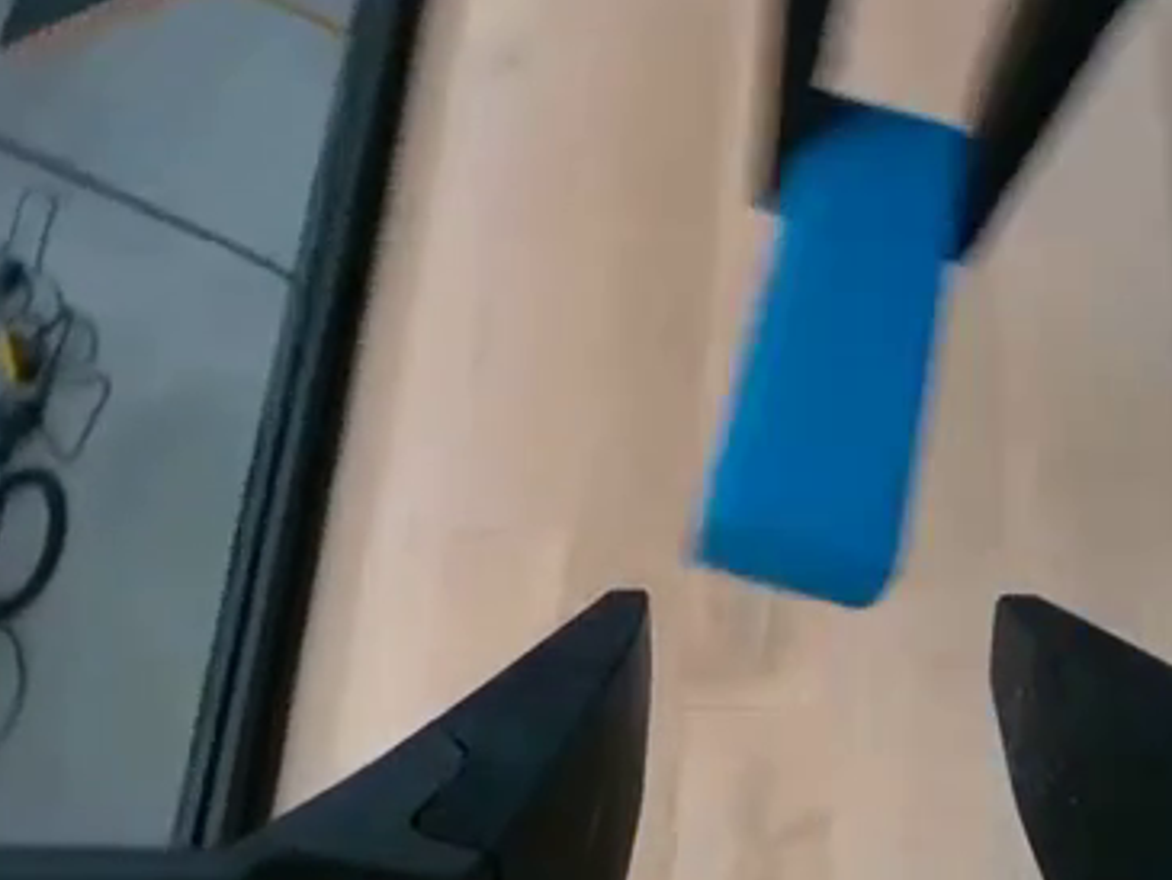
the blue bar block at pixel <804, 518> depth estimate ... 0.121 meters.
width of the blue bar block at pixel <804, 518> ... 0.023 meters.
